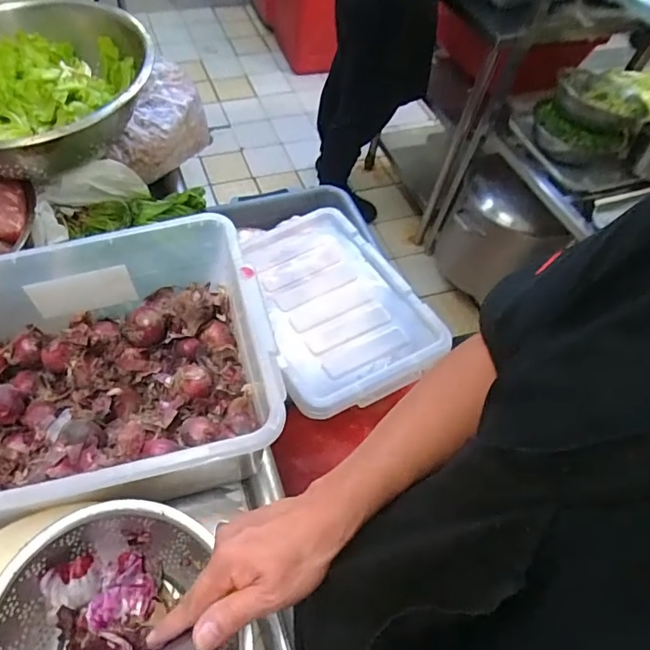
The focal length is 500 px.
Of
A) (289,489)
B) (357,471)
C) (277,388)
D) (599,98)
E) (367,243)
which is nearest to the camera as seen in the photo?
(357,471)

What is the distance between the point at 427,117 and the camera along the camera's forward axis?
2261mm

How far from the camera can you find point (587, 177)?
145.6 cm

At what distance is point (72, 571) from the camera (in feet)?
1.432

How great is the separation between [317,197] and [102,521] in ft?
2.766

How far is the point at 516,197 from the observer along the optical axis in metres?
1.569

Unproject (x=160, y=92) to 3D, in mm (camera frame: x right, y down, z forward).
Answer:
(-281, -393, 815)

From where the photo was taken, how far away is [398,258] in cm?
198.0

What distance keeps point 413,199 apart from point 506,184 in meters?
0.647

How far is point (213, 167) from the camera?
2.059 metres

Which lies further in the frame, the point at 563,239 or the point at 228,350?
the point at 563,239

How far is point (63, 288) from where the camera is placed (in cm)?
60.2

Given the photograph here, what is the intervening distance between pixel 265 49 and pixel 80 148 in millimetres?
2311

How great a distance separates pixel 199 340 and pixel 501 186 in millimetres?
1266

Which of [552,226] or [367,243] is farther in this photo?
[552,226]

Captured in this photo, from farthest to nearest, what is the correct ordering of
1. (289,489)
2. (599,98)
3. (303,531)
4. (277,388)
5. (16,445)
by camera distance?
(599,98)
(289,489)
(16,445)
(277,388)
(303,531)

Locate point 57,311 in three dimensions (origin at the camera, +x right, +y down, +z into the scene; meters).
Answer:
(-0.358, -0.018, 0.624)

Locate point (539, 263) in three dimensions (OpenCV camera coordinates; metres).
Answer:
(0.167, -0.049, 0.424)

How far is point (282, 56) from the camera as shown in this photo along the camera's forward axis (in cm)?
256.4

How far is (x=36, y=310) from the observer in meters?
0.615

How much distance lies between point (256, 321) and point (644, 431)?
1.229 feet

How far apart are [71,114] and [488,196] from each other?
1.241m

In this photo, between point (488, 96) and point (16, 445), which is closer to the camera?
point (16, 445)
